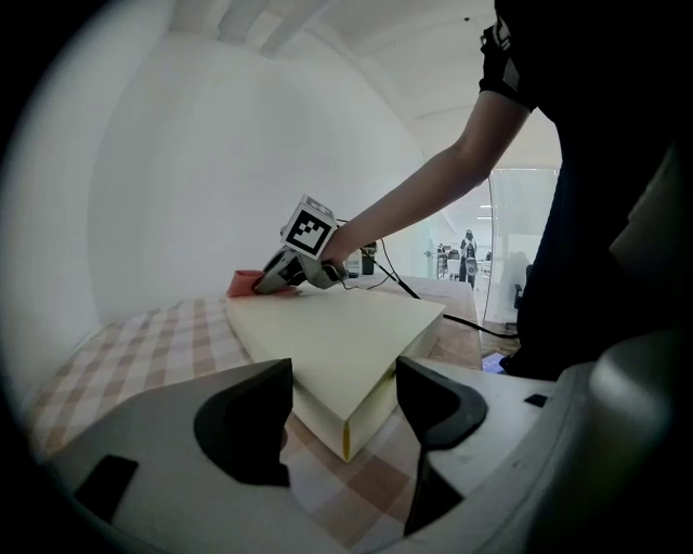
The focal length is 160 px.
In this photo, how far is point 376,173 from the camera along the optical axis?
106.6 centimetres

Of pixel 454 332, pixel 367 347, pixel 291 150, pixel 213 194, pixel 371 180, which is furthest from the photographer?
pixel 371 180

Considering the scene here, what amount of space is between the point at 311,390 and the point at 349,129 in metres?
1.235

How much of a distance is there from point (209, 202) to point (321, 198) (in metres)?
0.484

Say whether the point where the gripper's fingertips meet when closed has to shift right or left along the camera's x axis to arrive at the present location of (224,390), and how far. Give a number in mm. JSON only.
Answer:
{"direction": "left", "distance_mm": 63}

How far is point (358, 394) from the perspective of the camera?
0.305 feet

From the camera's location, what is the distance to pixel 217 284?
1.527 ft

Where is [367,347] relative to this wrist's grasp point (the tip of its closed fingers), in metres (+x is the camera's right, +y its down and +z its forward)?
(0.009, 0.007, 0.019)

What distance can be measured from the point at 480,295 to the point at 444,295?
284.7cm

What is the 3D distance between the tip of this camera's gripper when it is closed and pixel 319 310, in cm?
10.6

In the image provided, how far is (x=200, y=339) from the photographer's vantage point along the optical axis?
0.225 meters

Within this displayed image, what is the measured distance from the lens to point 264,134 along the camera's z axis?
1.612 ft

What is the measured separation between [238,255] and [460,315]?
2.282ft

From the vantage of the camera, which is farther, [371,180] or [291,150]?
[371,180]

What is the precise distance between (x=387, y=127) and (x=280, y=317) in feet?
5.771

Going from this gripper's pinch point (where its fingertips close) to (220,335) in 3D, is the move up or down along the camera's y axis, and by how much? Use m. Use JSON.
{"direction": "down", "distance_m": 0.057}

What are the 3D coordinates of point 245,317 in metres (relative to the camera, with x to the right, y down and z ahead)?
(-0.127, 0.052, 0.182)

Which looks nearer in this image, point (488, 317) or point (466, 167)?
point (466, 167)

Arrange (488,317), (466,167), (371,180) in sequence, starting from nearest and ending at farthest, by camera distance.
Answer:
(466,167)
(371,180)
(488,317)

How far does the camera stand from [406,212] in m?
0.240

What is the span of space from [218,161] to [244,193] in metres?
0.147

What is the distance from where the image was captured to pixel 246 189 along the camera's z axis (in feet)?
1.629

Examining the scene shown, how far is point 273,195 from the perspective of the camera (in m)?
0.575

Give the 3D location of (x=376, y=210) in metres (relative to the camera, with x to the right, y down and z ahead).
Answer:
(0.048, -0.109, 0.256)

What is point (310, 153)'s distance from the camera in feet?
2.171

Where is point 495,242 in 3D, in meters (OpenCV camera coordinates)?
(2.532, -0.570, 2.195)

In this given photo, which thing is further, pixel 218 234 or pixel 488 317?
pixel 488 317
